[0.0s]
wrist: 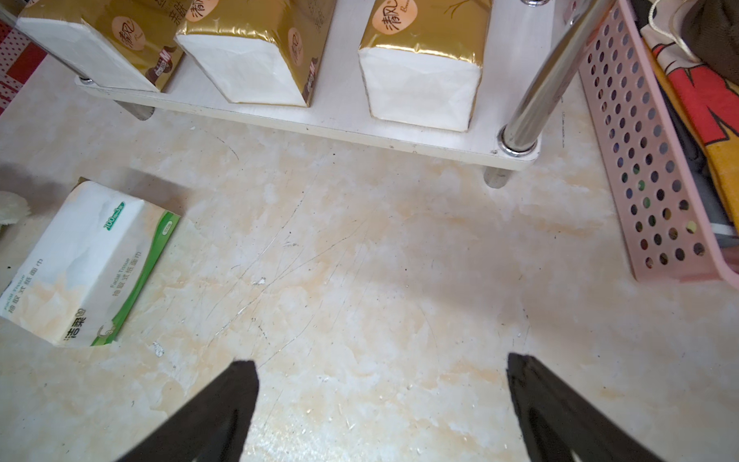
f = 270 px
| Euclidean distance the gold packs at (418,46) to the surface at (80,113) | 0.504 m |
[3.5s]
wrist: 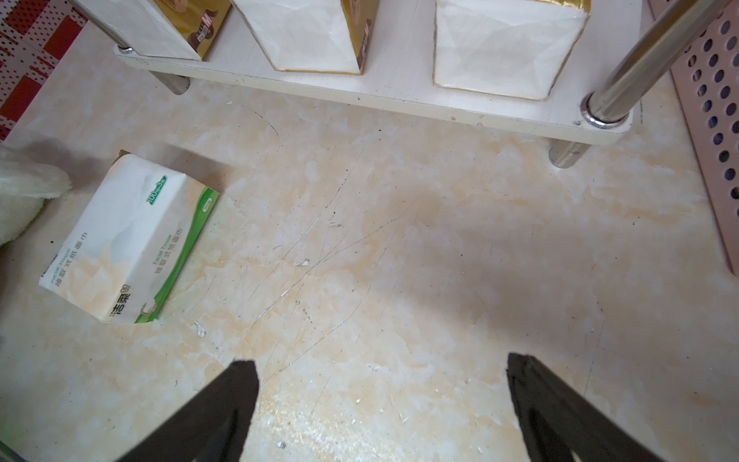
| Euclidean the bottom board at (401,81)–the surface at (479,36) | 0.074 m |
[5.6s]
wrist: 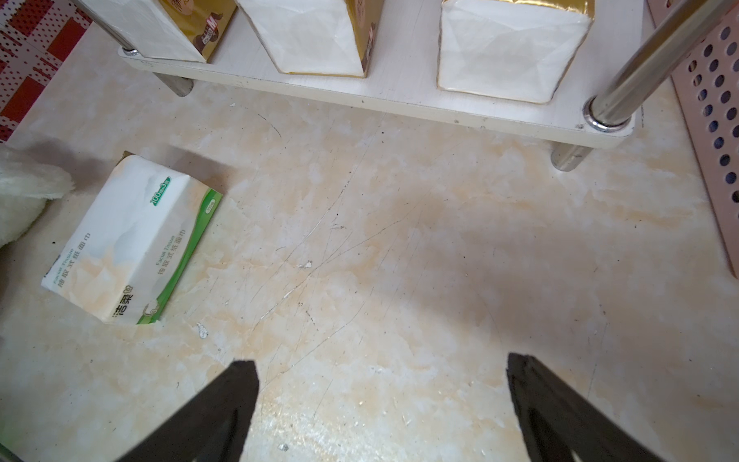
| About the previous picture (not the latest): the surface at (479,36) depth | 0.170 m |
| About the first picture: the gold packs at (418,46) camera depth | 0.174 m |
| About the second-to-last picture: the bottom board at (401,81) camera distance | 0.231 m |
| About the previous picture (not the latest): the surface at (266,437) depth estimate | 0.242 m |
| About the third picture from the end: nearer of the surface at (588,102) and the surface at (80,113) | the surface at (588,102) |
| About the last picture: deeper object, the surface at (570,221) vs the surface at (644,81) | the surface at (570,221) |
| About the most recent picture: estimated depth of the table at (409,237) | 0.265 m |
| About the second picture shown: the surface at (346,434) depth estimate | 0.231 m |
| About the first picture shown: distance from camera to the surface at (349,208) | 0.302 m |
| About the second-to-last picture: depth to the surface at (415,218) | 0.267 m |
